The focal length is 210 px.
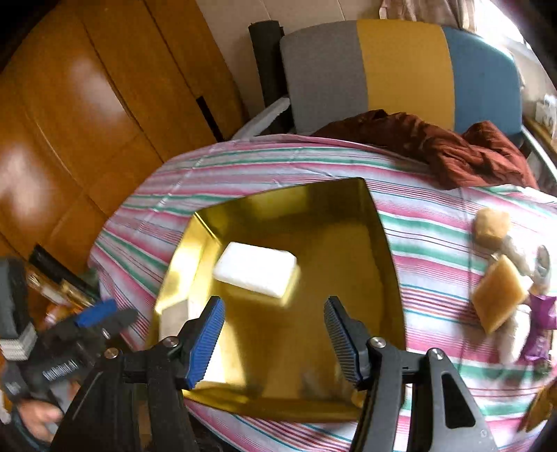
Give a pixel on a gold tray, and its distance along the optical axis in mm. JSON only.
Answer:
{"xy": [379, 243], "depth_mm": 219}

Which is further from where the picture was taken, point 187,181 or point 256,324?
point 187,181

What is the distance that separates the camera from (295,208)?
32.6 cm

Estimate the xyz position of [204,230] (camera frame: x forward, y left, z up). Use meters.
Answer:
(0.366, 0.123, 0.022)

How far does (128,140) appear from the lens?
2.330ft

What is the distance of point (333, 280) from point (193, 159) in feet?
2.074

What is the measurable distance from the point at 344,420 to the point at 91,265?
749 mm

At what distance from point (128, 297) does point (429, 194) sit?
581 mm

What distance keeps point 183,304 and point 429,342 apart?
27.5cm

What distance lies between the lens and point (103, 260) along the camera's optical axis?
1.570 ft

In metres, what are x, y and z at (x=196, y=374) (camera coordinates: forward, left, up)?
(0.069, 0.030, -0.052)

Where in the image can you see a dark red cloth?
[453, 143]

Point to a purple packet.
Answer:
(541, 313)

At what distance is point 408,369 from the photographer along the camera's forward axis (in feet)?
0.203

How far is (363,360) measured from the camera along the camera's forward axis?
6.8 centimetres

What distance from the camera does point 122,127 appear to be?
2.177ft

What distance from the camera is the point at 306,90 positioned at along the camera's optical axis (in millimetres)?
793

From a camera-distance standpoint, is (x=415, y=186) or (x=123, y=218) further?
(x=123, y=218)

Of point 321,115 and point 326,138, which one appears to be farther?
point 321,115

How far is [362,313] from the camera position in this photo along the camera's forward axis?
211mm

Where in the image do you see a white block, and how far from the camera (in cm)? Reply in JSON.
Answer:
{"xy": [256, 269], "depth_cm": 27.1}
